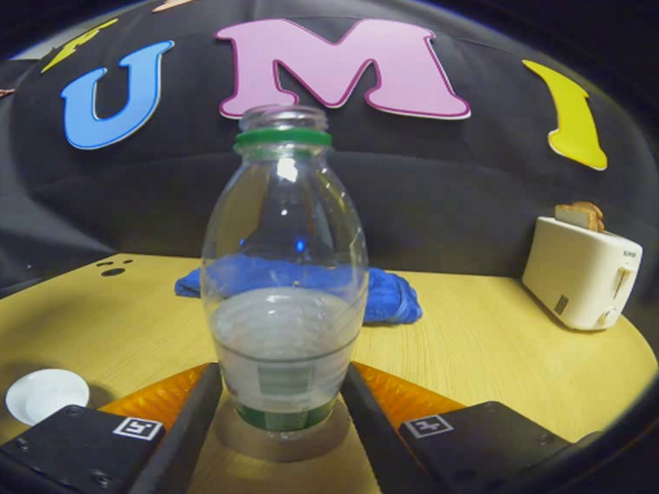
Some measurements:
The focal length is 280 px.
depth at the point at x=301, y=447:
5.0in
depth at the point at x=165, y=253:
19.9in
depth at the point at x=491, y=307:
14.5in
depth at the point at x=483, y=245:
19.0in
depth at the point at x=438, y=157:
16.6in
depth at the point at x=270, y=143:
3.5in
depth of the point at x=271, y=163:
3.6in
